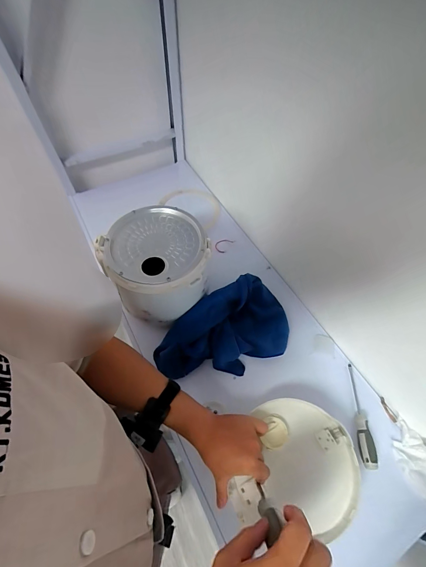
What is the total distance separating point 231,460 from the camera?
41.8 centimetres

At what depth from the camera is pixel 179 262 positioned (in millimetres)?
500

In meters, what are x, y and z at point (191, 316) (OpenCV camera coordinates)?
(-0.046, 0.070, 0.574)

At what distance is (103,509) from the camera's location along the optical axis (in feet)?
0.83

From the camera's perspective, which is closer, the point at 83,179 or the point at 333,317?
the point at 333,317

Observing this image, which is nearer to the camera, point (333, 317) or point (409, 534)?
point (409, 534)

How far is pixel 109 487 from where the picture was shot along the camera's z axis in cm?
26.9

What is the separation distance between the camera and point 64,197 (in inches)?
35.96

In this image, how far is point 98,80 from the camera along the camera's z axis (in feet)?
1.95

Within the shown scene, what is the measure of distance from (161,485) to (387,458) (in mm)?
411

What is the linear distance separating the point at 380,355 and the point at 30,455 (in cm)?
62.2

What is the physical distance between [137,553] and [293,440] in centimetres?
30.0

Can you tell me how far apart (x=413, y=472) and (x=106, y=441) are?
0.54m

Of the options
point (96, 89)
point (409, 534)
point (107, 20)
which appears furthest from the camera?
point (96, 89)

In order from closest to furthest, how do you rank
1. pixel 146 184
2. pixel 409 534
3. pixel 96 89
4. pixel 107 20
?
1. pixel 107 20
2. pixel 409 534
3. pixel 96 89
4. pixel 146 184

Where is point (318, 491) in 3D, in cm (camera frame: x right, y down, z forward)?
(17.3, 34.1, 44.9)

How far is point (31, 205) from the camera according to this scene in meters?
0.95

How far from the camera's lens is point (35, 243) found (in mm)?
1020

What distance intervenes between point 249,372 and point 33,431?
1.446 ft

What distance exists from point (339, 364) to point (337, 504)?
9.87 inches

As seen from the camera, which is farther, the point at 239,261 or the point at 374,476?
the point at 239,261

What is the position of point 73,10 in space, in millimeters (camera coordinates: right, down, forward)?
(-199, -389, 390)

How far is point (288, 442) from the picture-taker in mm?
486
